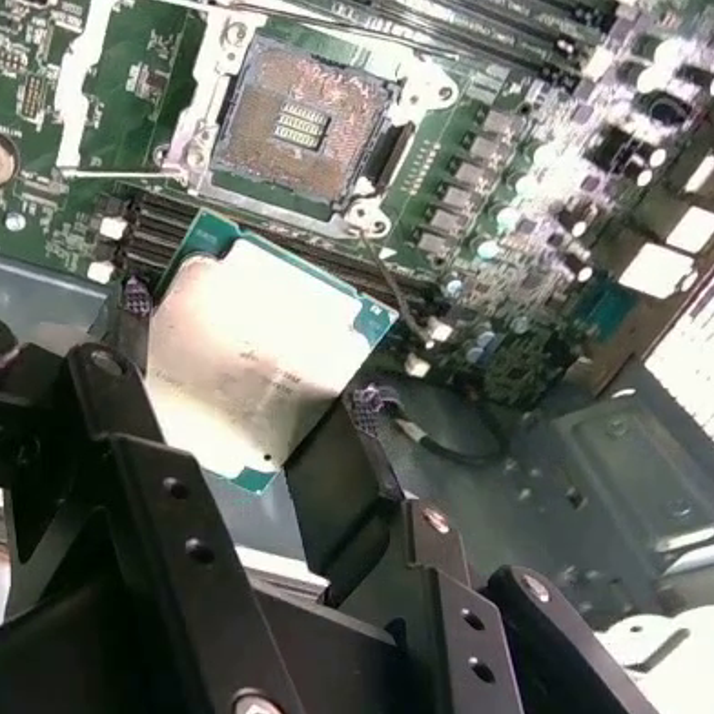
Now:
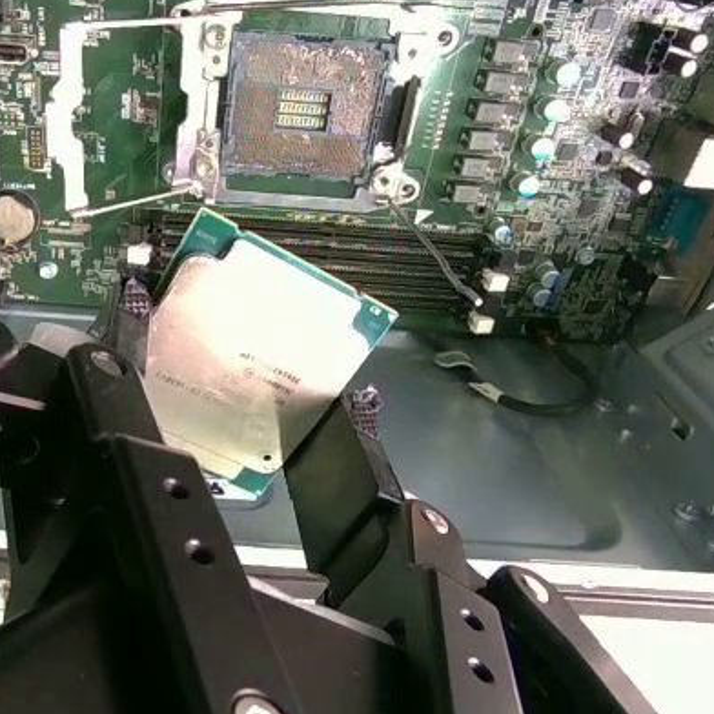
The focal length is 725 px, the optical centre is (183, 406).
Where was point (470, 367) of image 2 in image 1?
[399, 404]
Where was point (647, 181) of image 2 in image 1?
[588, 269]
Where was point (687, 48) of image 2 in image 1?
[646, 160]
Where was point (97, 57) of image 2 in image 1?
[116, 22]
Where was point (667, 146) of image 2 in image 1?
[610, 242]
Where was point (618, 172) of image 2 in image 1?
[564, 255]
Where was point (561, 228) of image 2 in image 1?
[505, 295]
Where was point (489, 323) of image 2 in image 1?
[424, 367]
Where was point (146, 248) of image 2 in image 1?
[121, 223]
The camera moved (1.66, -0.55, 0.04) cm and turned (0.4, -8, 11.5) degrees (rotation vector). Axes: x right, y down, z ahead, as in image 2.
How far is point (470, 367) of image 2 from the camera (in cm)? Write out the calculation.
Same point in image 1: (399, 404)
Lens distortion: small
Without the rotation = (399, 404) rotated by (-0.4, 8, -11.5) degrees = (509, 353)
Disparity in x = 509 − 470 = 39 px
Pixels from centre = 509 − 183 = 326 px
Depth = (focal length × move right − pixels from centre × move ahead) / disparity = (725 × 1.66 − 326 × 0.04) / 39 = (1203.5 − 13.04) / 39 = 1190.46 / 39 = 30.5 cm
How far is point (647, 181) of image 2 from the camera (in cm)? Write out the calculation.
Same point in image 1: (588, 269)
Lens distortion: too large to triangulate
Depth by eye ≈ 27.4 cm
